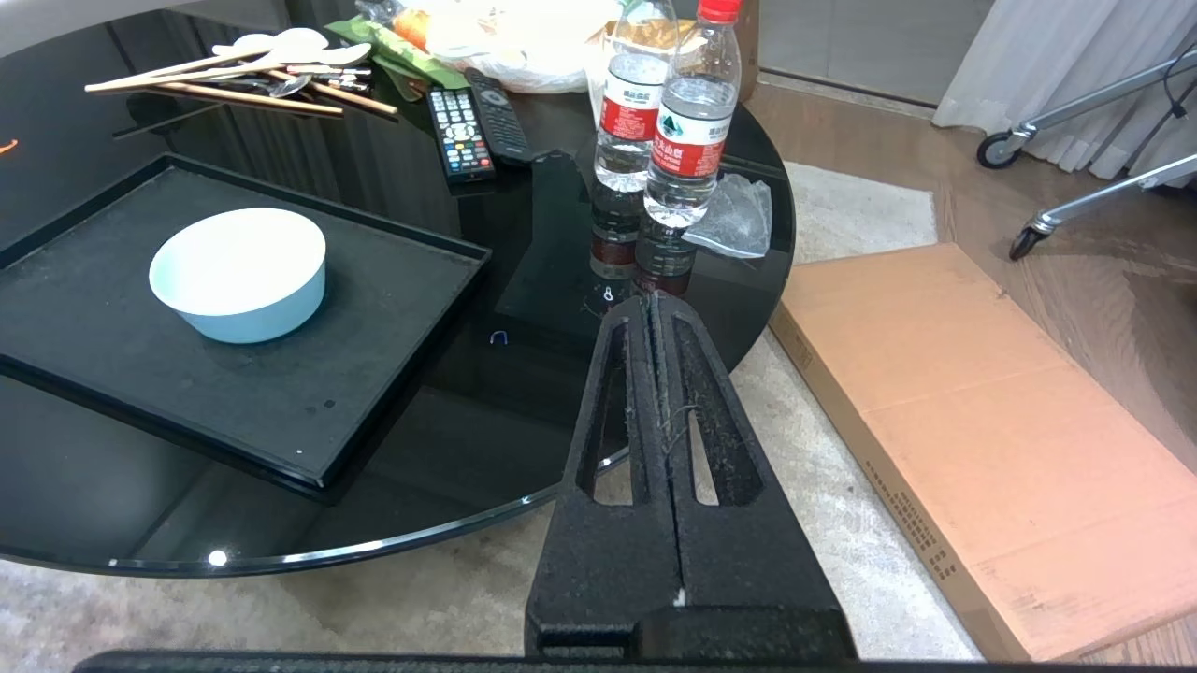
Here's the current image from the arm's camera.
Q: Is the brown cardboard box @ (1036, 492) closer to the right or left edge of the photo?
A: right
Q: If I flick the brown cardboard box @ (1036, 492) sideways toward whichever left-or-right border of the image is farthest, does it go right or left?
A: left
